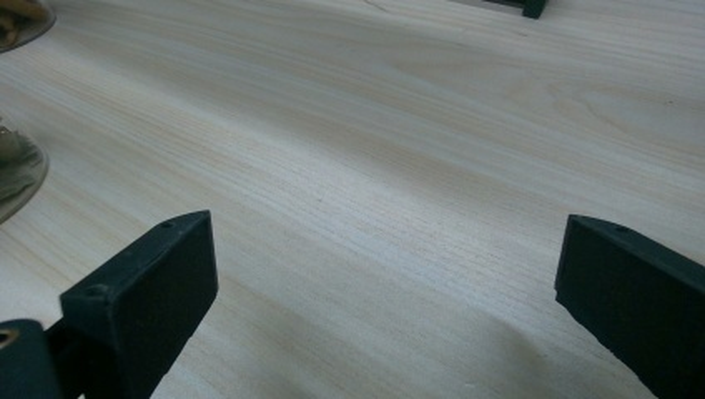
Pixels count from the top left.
How far away does point column 108, row 100 sit from the point where this was shot in cm? Round it. Just the number.
18

So how far away from us is point column 542, row 225 in this picture in cm? Round it. Just the number.
13

Which is closer to where the photo was taken from, point column 474, row 311 or point column 110, row 78?
point column 474, row 311

How far is point column 293, row 152 from where the picture was taken in cm? Round it. Just the number.
16

